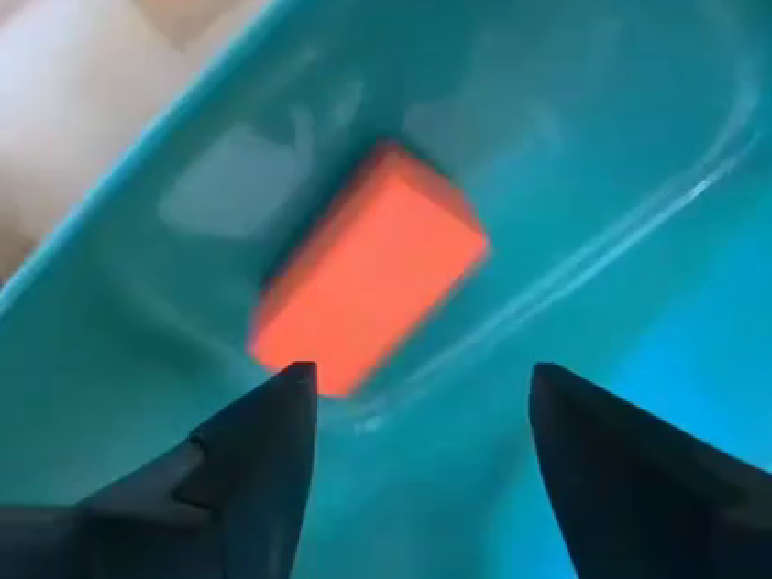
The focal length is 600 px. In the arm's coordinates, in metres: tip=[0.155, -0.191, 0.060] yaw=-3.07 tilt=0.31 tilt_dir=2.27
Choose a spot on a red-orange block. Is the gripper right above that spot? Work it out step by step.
Red-orange block: pixel (367, 270)
Where the gripper would land: (392, 277)
Error right in the picture: about -0.006 m
Error up in the picture: about 0.002 m
Picture right, in the arm's axes = (cos(yaw), sin(yaw)) = (cos(-3.07), sin(-3.07)) = (-0.997, -0.072)
Picture up, in the arm's axes = (-sin(yaw), cos(yaw)) = (0.072, -0.997)
Move = error right * picture right + error up * picture up = -0.006 * (-0.997, -0.072) + 0.002 * (0.072, -0.997) = (0.006, -0.002) m
Target = tip + move = (0.155, -0.191) + (0.006, -0.002) = (0.161, -0.193) m
Length of the move = sqrt(0.006^2 + (-0.002)^2) = 0.006 m
Lined up (within 0.02 m)? 0.006 < 0.02, so yes
